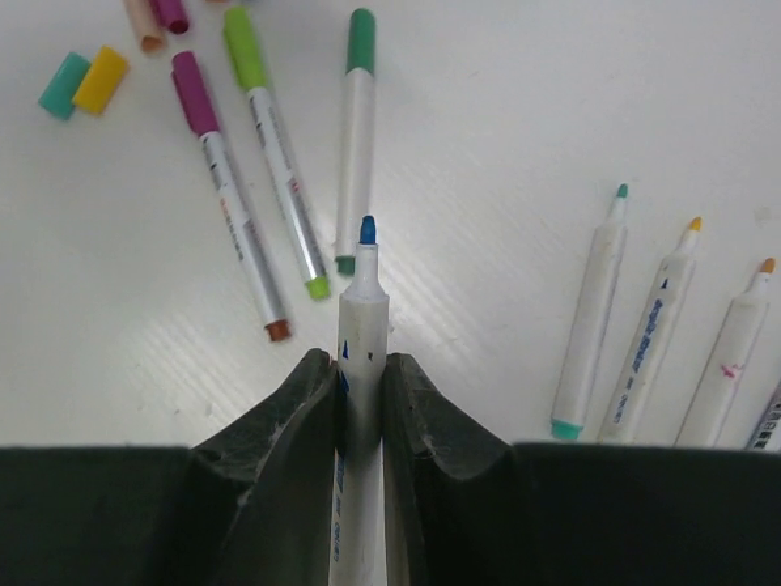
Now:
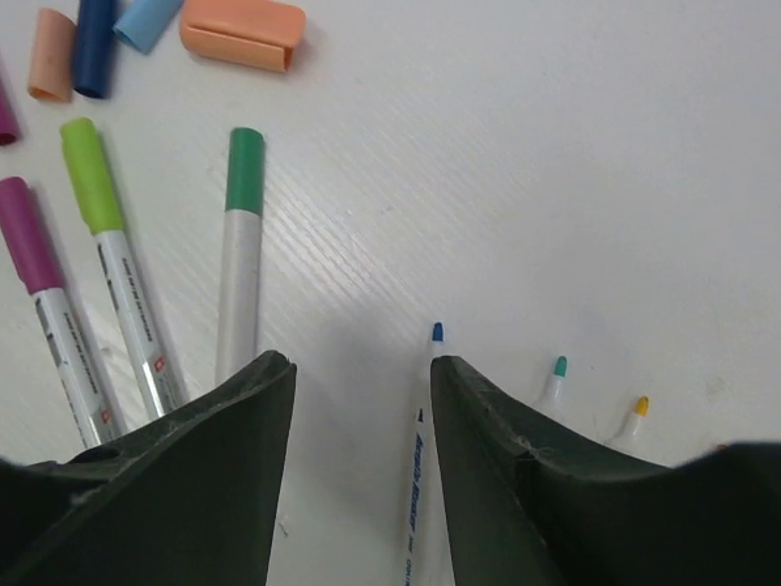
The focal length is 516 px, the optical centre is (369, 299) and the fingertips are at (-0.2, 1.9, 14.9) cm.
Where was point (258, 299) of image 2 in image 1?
[371, 139]
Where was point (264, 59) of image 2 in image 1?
out of view
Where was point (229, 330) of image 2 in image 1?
[349, 162]
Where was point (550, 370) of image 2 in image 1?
[613, 194]
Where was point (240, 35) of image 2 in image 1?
out of view
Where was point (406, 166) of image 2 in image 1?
[488, 39]
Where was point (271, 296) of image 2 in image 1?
[382, 138]
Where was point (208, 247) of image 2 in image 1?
[333, 100]
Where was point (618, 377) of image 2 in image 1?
[673, 201]
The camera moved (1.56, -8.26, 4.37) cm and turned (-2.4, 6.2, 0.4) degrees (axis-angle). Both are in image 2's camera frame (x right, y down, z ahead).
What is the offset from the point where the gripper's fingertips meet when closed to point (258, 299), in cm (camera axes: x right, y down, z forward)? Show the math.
Same point in image 1: (371, 139)
Lens distortion: small
Without the rotation = (371, 139) rotated by (2.4, -6.2, -0.4) degrees = (313, 114)
Shift in y = 114 - 299 = -185 px
Pixels from centre = 114 - 299 = -185 px
Depth = (focal length * move down - pixels from centre * move ahead) / shift = (516 * (-8.26) - (-185) * 4.37) / (-185) = (-4262.16 - (-808.45)) / (-185) = -3453.71 / (-185) = 18.7 cm
Right of the camera = (x - centre x) * depth / focal length = (258 - 369) * 18.7 / 516 = -4.0 cm
Down from the camera = (y - centre y) * depth / focal length = (299 - 299) * 18.7 / 516 = 0.0 cm
From the fingertips = (right, down, depth) - fingertips = (-4.0, 0.0, 18.7) - (-0.2, 1.9, 14.9) = (-3.8, -1.9, 3.8) cm
Would closing now pinch that exact spot? no
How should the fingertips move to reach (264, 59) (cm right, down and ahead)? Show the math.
Same point in image 1: out of view, so can't triangulate
Depth ~ 18.4 cm
Right of the camera = (x - centre x) * depth / focal length = (264 - 369) * 18.4 / 516 = -3.7 cm
Down from the camera = (y - centre y) * depth / focal length = (59 - 299) * 18.4 / 516 = -8.6 cm
From the fingertips = (right, down, depth) - fingertips = (-3.7, -8.6, 18.4) - (-0.2, 1.9, 14.9) = (-3.5, -10.5, 3.5) cm
Would closing now pinch that exact spot? no
